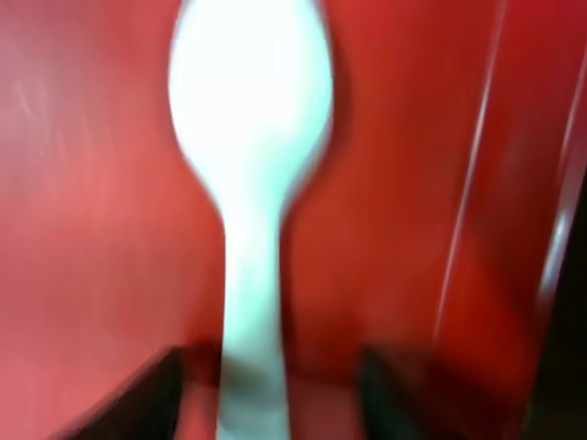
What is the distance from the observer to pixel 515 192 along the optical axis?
0.295 ft

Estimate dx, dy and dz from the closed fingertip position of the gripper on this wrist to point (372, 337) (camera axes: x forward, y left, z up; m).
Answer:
(0.004, -0.025, 0.006)

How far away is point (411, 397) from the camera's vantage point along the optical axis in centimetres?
6.8

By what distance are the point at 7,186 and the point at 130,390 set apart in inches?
2.43

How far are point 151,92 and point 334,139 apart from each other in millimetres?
44

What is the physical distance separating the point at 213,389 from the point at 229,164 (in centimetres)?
5.7

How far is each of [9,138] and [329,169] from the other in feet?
0.254

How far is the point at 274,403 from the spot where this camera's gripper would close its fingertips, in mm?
11

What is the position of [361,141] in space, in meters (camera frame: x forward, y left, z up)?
(0.093, -0.016, 0.018)

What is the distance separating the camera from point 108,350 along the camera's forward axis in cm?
9.8

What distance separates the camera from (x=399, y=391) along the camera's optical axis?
0.233 feet

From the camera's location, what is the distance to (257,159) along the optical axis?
0.303 feet

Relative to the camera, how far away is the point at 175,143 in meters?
0.092

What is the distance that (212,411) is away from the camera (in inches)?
3.95

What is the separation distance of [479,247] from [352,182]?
0.108ft

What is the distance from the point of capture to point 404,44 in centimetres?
9.0

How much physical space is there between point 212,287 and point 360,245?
1.47 inches

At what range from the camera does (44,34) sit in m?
0.089

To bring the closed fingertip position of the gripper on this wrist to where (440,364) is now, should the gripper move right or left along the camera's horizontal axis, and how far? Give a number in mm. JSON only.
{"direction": "right", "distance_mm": 42}

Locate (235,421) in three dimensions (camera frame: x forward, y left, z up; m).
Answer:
(0.098, 0.015, -0.050)

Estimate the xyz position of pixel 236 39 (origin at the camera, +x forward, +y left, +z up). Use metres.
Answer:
(0.088, 0.013, 0.040)
